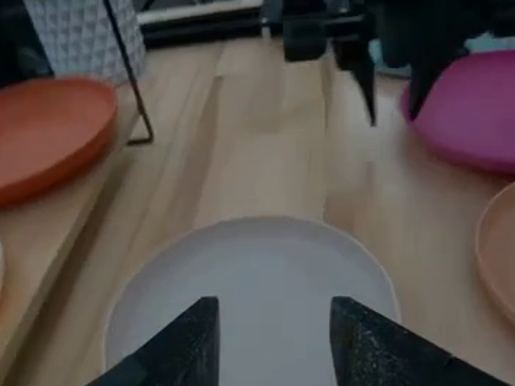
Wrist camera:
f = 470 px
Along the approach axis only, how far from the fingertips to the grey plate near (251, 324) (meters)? 0.174 m
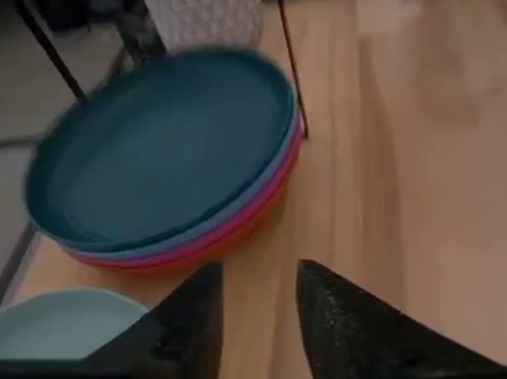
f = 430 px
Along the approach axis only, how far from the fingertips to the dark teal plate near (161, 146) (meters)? 0.220 m
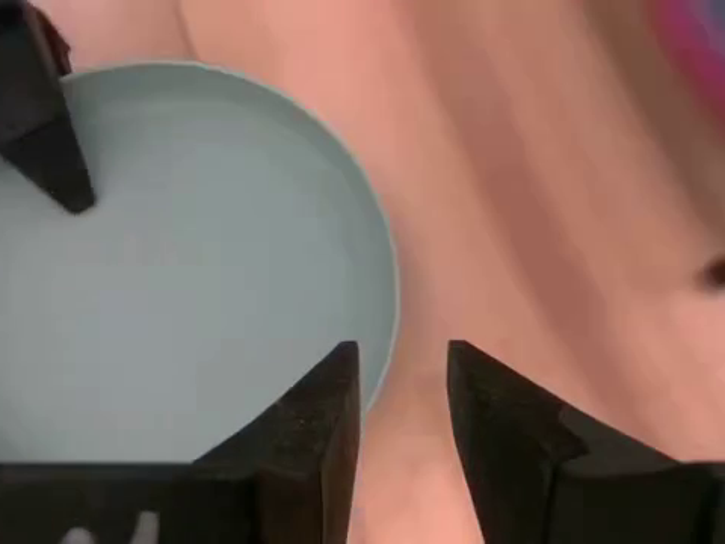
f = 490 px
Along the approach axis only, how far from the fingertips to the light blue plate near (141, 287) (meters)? 0.102 m
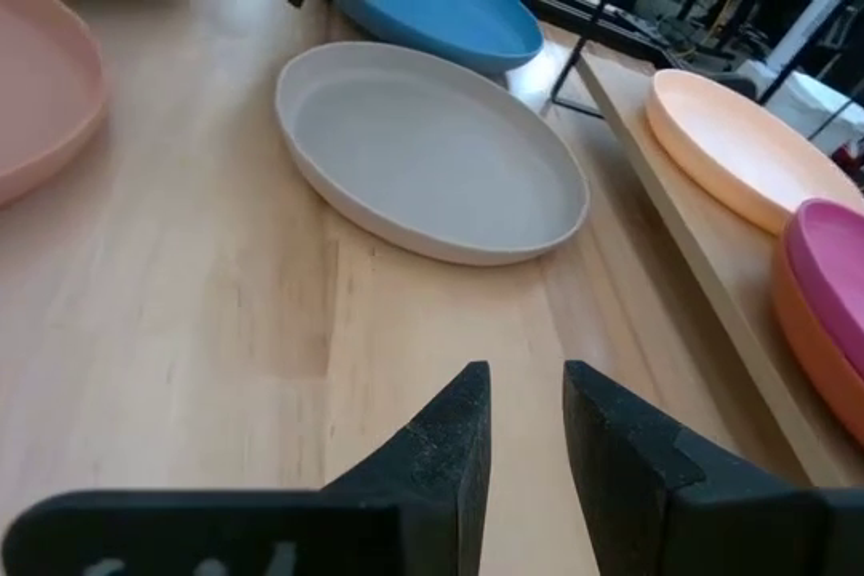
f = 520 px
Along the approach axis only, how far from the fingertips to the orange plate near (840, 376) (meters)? 0.077 m
